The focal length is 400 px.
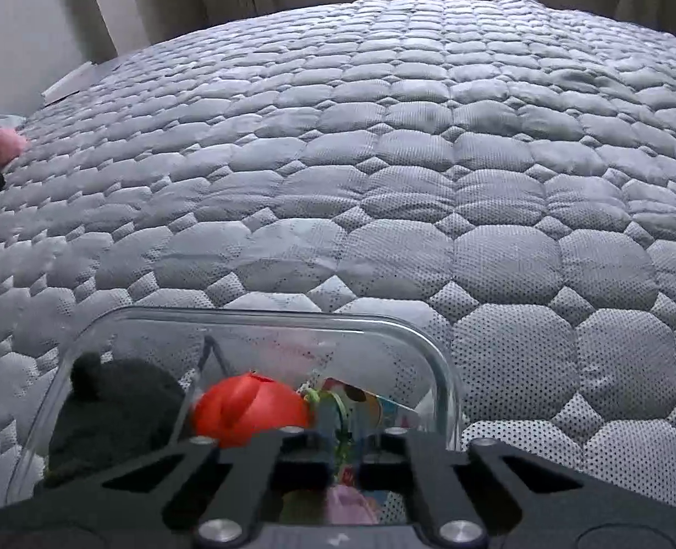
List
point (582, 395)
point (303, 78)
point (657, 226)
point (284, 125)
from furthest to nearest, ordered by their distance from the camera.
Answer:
point (303, 78)
point (284, 125)
point (657, 226)
point (582, 395)

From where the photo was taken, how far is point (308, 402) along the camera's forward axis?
15.6 cm

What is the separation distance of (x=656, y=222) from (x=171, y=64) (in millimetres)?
941

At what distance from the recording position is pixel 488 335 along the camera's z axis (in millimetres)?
208

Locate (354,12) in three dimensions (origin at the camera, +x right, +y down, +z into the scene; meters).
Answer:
(0.038, -0.619, 0.819)

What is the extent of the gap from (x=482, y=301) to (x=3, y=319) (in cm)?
40.8

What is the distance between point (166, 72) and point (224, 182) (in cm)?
58.0

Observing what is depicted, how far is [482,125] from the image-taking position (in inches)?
14.26

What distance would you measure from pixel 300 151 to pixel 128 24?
1530 mm

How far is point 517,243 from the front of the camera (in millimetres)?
249

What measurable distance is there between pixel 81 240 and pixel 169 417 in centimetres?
27.9

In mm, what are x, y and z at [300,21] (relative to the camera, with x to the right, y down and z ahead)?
(-86, -601, 830)

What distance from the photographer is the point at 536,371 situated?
0.616 feet

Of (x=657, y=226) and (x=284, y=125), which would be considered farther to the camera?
(x=284, y=125)

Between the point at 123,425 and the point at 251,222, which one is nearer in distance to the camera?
the point at 123,425

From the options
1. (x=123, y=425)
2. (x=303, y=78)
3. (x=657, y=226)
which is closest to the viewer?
(x=123, y=425)

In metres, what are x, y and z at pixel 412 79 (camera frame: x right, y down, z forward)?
(0.090, -0.241, 0.458)

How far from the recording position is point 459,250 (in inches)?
9.99

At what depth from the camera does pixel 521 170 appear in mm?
304

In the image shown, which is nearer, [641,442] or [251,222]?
[641,442]

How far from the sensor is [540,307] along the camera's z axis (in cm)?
21.2

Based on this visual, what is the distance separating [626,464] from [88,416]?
0.24 meters

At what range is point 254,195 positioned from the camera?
33.1 cm
